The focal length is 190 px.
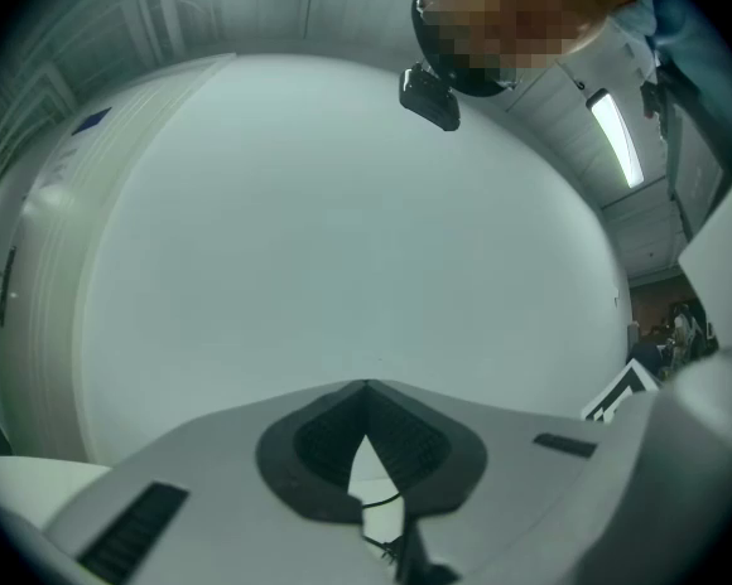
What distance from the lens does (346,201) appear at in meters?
0.332

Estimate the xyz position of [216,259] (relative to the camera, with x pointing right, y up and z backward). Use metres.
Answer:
(-0.252, 0.056, -0.270)

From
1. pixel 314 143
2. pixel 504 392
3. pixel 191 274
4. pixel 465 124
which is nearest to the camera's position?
pixel 191 274

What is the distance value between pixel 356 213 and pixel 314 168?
0.126m

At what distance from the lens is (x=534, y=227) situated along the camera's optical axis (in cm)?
47.0

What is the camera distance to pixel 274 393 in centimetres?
27.9

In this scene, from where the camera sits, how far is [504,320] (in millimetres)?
401

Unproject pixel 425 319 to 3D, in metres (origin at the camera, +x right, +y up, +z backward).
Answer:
(0.114, -0.052, -0.352)

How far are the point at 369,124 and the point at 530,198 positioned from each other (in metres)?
0.568

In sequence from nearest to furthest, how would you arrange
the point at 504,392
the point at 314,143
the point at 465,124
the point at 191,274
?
1. the point at 191,274
2. the point at 314,143
3. the point at 504,392
4. the point at 465,124

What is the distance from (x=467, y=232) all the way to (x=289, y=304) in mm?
400

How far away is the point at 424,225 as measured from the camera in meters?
0.368

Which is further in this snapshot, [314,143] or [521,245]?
[521,245]

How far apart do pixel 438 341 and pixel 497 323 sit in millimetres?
174

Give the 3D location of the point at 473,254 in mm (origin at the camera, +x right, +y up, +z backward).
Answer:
(244, 86, -393)

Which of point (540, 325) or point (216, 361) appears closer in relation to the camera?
point (216, 361)

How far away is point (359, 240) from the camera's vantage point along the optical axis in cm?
33.3

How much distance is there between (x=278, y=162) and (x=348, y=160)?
14.0 centimetres

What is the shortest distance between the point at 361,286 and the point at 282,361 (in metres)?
0.182

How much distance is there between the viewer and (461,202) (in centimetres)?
39.9

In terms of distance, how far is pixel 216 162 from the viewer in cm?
27.5

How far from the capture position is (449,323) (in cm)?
36.4

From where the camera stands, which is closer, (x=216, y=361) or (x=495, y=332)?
(x=216, y=361)
